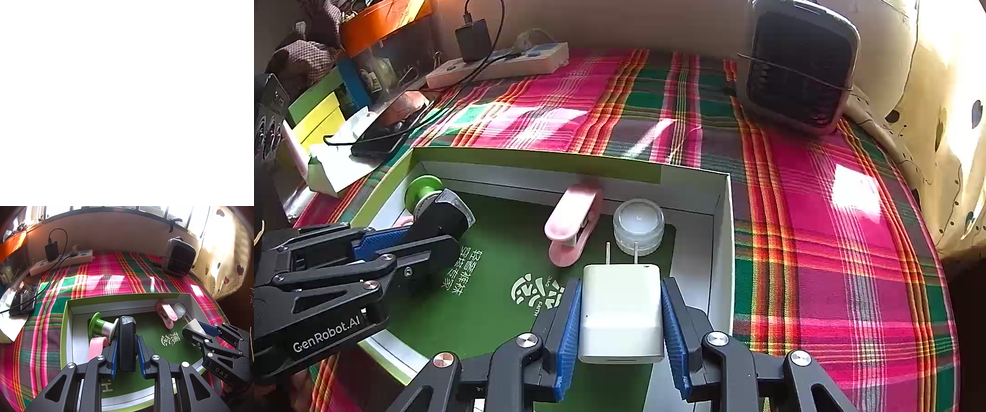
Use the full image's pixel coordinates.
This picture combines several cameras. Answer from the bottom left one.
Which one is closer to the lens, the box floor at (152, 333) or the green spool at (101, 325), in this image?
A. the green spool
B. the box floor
A
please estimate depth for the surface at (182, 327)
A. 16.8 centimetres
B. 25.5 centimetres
A
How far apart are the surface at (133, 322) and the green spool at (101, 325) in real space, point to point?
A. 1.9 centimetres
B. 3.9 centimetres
B
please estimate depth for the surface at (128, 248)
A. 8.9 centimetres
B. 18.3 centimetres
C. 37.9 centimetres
C
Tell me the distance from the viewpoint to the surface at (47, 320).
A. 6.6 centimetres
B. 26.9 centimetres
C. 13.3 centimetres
C
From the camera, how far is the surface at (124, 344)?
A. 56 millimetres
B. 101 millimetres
B
